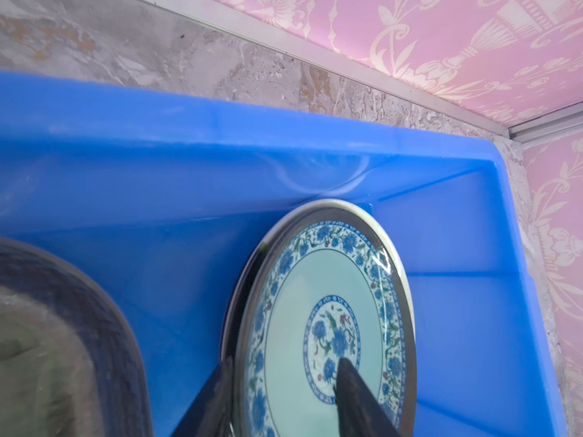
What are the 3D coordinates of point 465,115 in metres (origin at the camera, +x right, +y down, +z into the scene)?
(0.265, -0.147, 0.412)

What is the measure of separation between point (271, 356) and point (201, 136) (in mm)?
106

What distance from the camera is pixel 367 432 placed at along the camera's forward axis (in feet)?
0.204

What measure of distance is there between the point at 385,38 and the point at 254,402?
0.995 ft

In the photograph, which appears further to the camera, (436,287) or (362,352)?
(436,287)

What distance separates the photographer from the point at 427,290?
0.202 meters

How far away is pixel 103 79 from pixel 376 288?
20.2 centimetres

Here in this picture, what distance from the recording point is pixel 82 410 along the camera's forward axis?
9.8 centimetres

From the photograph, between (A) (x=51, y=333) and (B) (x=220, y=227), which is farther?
(B) (x=220, y=227)

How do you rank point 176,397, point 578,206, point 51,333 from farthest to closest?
point 578,206 > point 176,397 > point 51,333

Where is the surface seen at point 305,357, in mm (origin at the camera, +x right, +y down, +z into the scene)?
(8, 71, 144)

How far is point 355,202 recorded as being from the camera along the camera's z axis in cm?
21.7

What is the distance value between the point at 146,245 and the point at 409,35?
292 millimetres

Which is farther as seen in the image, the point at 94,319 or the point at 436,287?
the point at 436,287

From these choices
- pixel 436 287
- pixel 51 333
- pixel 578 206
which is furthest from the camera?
pixel 578 206

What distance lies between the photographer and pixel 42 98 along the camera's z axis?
4.8 centimetres

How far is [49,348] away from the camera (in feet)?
0.314

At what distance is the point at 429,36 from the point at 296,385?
0.311m

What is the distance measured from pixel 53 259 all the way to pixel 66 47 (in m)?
0.110

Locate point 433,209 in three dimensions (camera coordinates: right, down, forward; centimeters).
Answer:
(10.1, -0.6, 19.2)

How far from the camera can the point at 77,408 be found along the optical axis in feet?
0.319

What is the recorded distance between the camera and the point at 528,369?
15.9 cm

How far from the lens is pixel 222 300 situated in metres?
0.151
